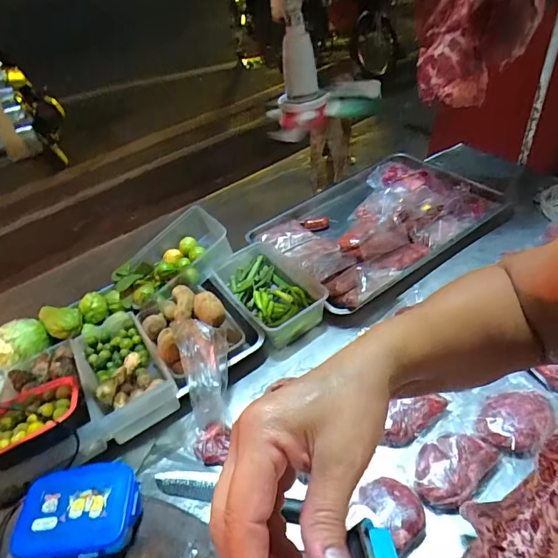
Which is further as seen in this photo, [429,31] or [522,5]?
[429,31]

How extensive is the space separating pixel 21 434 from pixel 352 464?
1.810 feet

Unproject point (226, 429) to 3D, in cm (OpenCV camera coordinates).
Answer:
(-8.7, 25.2, 69.8)

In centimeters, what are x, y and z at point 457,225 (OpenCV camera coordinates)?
(42.0, -12.7, 98.9)

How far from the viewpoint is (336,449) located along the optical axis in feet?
0.686

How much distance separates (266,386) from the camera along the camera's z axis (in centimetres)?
77.4

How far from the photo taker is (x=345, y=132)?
2522 mm

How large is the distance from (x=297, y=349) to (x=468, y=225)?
0.518 m

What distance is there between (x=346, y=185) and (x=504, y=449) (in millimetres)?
770

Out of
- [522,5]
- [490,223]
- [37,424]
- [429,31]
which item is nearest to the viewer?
[37,424]

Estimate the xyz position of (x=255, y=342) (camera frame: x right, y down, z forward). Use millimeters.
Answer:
(-45, 124, 814)

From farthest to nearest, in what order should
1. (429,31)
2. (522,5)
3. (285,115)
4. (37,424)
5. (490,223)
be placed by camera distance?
(490,223)
(429,31)
(522,5)
(285,115)
(37,424)

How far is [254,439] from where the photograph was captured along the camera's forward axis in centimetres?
20.5

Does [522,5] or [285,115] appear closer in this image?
[285,115]

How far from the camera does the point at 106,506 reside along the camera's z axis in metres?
0.524

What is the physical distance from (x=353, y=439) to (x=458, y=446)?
1.678 feet

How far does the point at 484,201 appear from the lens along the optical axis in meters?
1.065

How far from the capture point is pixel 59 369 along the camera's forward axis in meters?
0.784

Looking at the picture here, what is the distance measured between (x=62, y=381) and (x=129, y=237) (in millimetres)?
1853

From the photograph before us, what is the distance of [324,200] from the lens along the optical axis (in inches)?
45.66

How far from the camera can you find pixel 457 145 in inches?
51.66

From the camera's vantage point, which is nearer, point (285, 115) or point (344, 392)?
point (344, 392)

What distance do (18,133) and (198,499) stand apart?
22.63 inches
